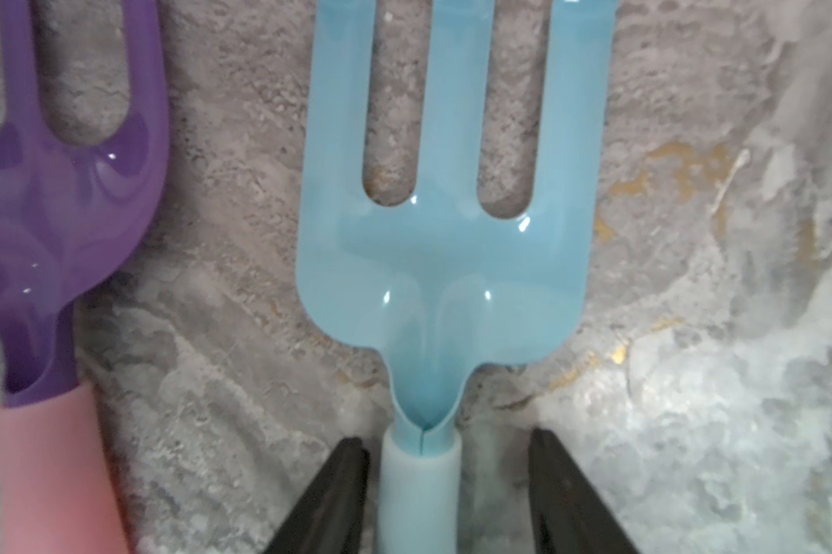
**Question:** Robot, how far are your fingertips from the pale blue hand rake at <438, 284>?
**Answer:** 40 millimetres

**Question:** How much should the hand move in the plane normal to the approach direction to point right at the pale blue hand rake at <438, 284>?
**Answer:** 2 millimetres to the left; 39 millimetres up

